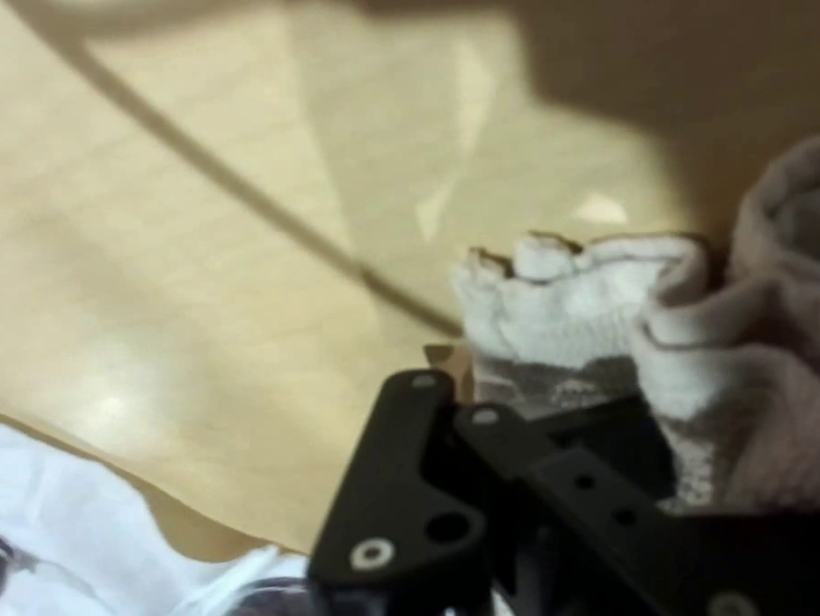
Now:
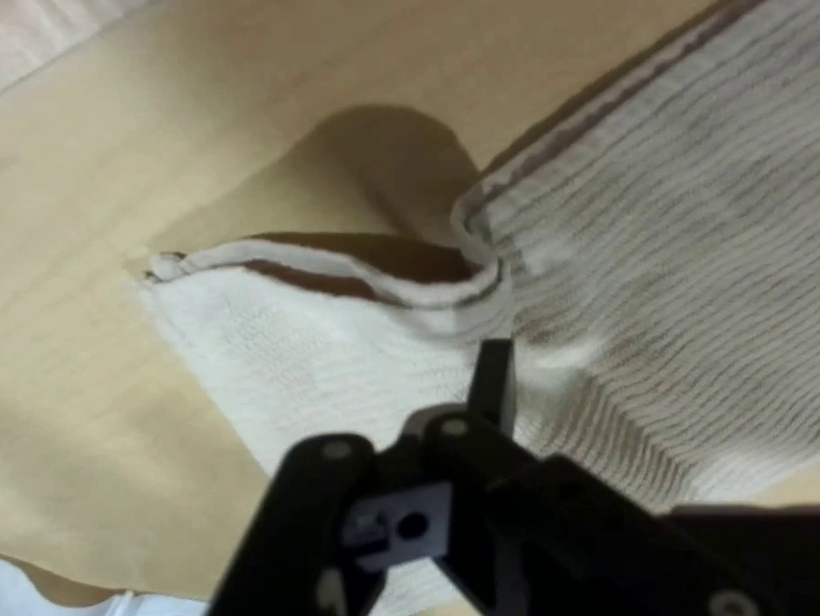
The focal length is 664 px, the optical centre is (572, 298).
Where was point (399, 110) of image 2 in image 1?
out of view
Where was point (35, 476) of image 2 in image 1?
[178, 391]
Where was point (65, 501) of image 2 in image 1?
[214, 430]
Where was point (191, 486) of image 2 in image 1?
hidden
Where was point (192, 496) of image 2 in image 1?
hidden
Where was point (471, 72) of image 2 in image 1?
out of view
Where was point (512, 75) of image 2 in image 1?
out of view
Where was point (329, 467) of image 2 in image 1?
on the gripper
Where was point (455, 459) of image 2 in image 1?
on the gripper
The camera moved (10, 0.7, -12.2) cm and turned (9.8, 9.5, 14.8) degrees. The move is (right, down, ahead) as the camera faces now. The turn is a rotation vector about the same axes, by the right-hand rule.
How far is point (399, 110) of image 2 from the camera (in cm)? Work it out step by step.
In image 1: out of view, so can't triangulate
Depth ≈ 22.6 cm
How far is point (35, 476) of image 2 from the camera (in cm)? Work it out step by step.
In image 1: (178, 391)
Lens distortion: small
Without the rotation = (178, 391) rotated by (-9.8, -9.5, -14.8) degrees = (45, 664)
Parallax in y = 664 - 476 = 188 px
Pixels from centre = 664 - 298 = 366 px
Depth = (focal length × move down - pixels from centre × move ahead) / parallax = (664 × 0.7 - 366 × (-12.2)) / 188 = (464.8 - (-4465.2)) / 188 = 4930 / 188 = 26.2 cm
